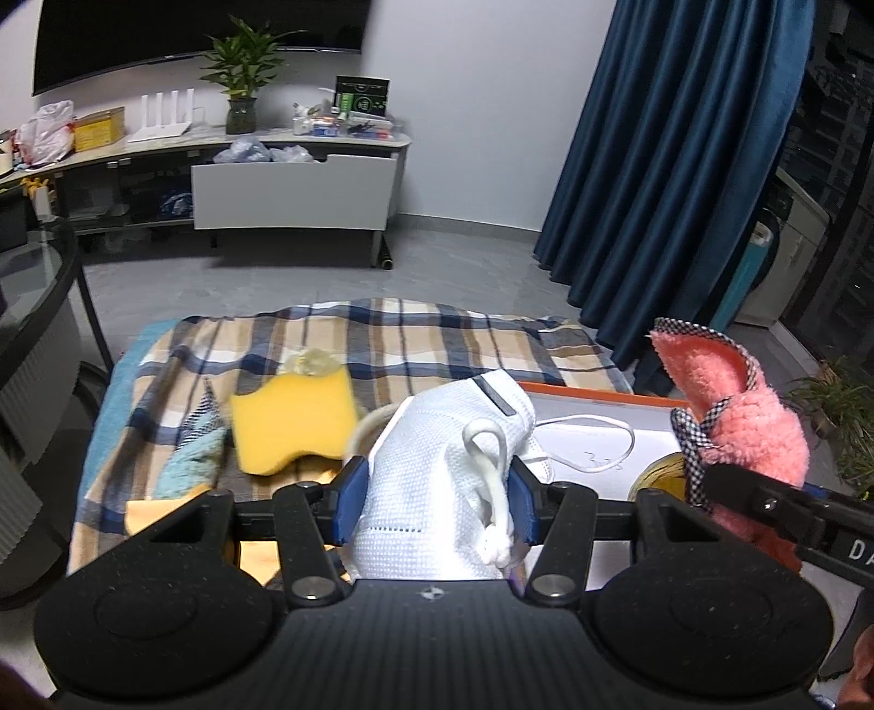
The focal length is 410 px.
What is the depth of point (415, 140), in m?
1.321
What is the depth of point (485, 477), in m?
0.120
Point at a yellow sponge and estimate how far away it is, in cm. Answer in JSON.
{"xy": [291, 423], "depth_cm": 27.2}
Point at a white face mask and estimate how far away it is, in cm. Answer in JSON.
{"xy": [437, 464], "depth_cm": 11.9}
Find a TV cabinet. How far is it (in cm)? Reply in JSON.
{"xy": [294, 185], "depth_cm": 94.7}
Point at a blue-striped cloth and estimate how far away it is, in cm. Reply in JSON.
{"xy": [190, 464], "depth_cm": 23.6}
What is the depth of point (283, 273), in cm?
116.7
